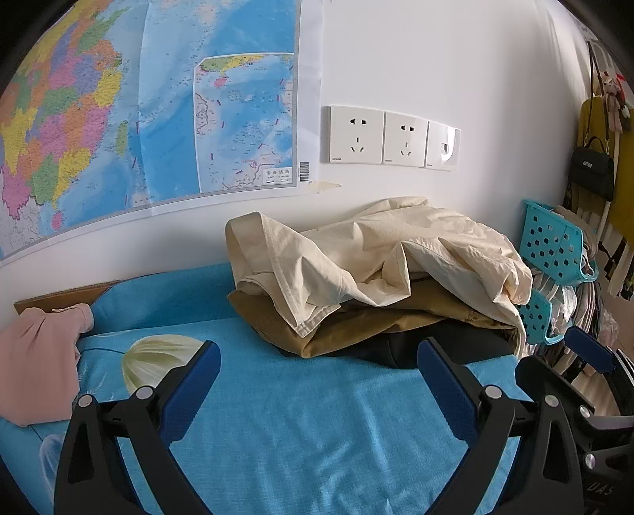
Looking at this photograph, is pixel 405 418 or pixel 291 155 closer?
pixel 405 418

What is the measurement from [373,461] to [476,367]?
176 mm

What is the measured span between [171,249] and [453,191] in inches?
21.82

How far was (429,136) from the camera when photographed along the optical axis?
359 mm

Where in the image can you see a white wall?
[436,59]

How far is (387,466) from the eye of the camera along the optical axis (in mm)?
168

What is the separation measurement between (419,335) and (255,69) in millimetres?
392

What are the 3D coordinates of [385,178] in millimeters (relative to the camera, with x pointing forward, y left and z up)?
(388, -113, 155)

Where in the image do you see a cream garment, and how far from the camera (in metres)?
(396, 253), 0.258 metres

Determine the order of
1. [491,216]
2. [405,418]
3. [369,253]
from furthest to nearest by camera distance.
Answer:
1. [491,216]
2. [369,253]
3. [405,418]

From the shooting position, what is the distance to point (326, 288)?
0.814 ft

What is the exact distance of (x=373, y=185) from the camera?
390 millimetres

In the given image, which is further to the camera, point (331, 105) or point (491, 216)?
point (491, 216)

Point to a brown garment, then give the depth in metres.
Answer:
[356, 321], 0.270 metres

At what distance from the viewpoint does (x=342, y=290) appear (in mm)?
245

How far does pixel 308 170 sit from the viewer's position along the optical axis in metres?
0.344

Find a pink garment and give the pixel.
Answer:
[35, 356]

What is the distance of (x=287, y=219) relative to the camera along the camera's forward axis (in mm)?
387

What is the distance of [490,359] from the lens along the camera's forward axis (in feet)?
0.824

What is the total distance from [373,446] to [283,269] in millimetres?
201

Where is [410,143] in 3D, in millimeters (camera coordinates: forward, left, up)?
(359, -157, 214)

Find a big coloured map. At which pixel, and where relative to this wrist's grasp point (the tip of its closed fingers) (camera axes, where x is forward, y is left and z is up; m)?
(138,119), offset (0.082, 0.243, 0.236)
